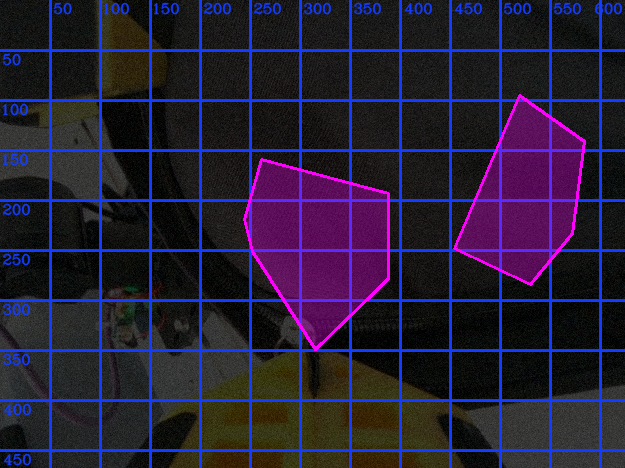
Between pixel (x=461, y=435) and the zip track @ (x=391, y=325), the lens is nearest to pixel (x=461, y=435).
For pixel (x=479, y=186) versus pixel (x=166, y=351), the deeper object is pixel (x=166, y=351).
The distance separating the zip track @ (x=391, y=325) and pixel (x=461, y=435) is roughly 64 millimetres.
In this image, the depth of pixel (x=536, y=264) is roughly 124 millimetres.
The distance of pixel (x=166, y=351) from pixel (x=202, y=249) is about 253 millimetres.
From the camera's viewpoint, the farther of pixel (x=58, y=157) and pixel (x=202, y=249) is pixel (x=58, y=157).
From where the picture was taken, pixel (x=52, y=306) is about 545 millimetres away.
